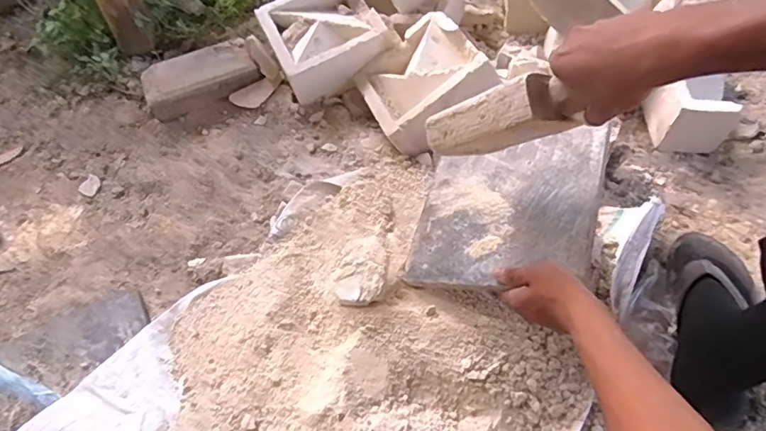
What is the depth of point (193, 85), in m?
0.963
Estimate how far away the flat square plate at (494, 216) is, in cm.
66.9
